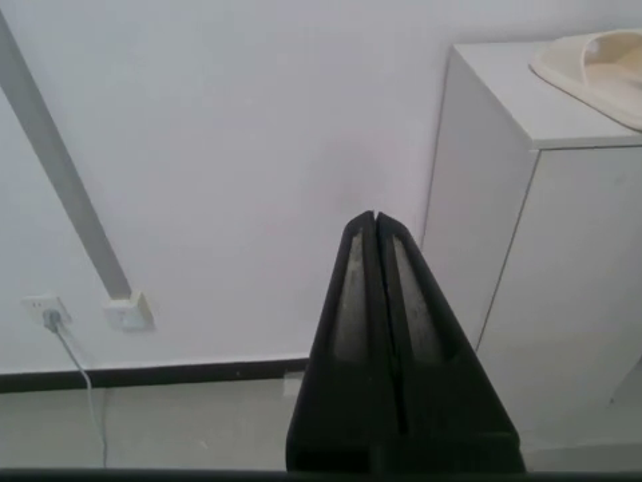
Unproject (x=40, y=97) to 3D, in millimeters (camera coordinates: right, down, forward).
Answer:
(-346, -177, 543)

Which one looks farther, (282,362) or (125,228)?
(282,362)

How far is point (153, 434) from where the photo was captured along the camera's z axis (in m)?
0.838

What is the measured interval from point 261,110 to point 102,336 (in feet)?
1.745

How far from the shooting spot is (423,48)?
0.530 metres

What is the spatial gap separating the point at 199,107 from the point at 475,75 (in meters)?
0.335

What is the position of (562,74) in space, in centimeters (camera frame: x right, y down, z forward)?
(22.3, -15.5, 39.3)

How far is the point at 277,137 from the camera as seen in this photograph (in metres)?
0.587

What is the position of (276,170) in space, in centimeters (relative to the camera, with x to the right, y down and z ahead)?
(-6.5, -9.9, 61.7)

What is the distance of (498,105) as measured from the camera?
385 millimetres

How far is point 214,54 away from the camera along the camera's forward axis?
1.713 feet

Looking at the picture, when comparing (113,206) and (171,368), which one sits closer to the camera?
(113,206)

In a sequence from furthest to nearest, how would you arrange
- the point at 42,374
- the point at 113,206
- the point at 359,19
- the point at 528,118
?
the point at 42,374, the point at 113,206, the point at 359,19, the point at 528,118

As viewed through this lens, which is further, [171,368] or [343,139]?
[171,368]

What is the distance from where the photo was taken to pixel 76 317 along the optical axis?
0.773 metres

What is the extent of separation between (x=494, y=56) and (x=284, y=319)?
0.546m

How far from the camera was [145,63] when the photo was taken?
525 millimetres

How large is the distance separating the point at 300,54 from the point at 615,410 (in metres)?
0.788

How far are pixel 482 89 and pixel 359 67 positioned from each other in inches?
6.94

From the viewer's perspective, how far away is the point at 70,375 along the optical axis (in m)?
0.860

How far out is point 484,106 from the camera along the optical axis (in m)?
0.418

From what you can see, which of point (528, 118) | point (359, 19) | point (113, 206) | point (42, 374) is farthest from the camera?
point (42, 374)

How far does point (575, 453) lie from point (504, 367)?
45.6 cm
